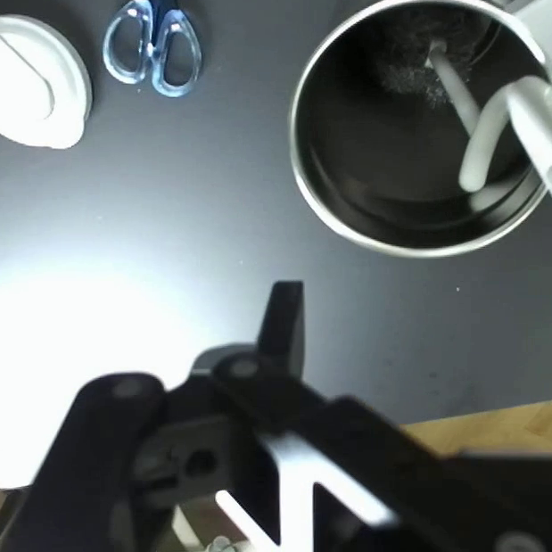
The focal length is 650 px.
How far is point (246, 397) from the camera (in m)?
0.11
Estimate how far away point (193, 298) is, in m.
0.54
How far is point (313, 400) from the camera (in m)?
0.10
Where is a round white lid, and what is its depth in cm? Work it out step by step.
Position in the image: (25, 82)
Edges: (24, 16), (24, 144)
Span in pixels = 144 − 16 = 128 px
Real span ≈ 8.8 cm
Depth = focal length × real span ÷ span in pixels = 650 × 8.8 ÷ 128 = 44.7 cm
